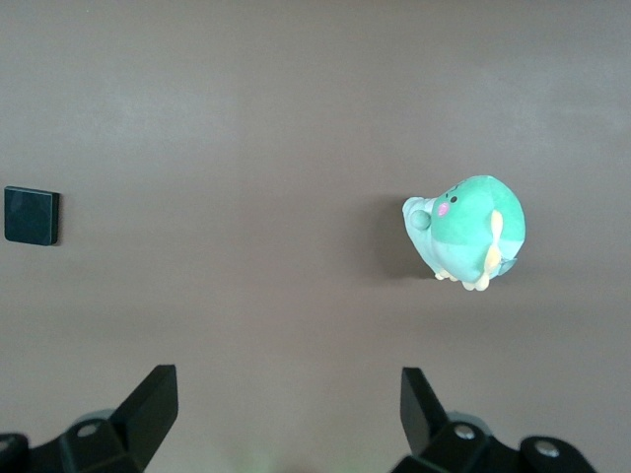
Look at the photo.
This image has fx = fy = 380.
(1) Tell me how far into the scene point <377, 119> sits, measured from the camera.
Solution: Approximately 56.8 centimeters.
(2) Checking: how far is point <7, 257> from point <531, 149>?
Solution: Approximately 83.8 centimeters.
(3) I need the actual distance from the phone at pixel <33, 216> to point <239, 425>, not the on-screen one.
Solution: Approximately 47.0 centimeters.
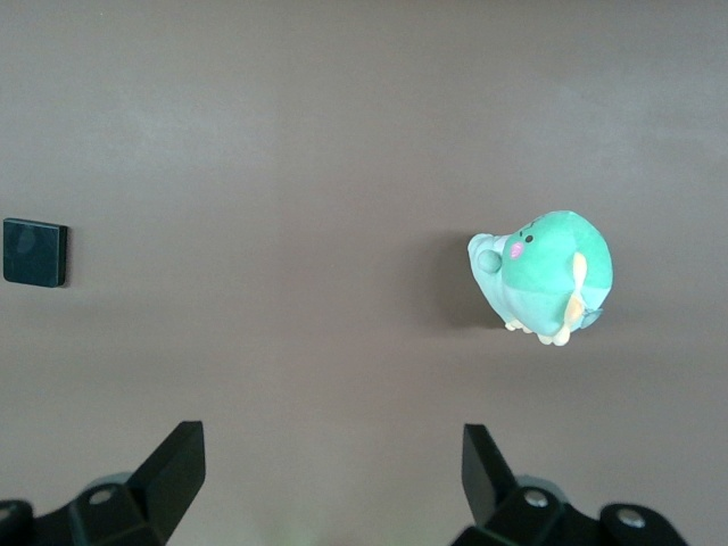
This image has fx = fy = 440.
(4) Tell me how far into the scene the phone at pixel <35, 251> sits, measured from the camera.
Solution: Approximately 56.8 centimeters.
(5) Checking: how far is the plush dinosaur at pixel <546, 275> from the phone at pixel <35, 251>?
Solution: Approximately 62.1 centimeters.
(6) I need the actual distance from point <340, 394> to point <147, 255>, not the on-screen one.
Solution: Approximately 32.4 centimeters.
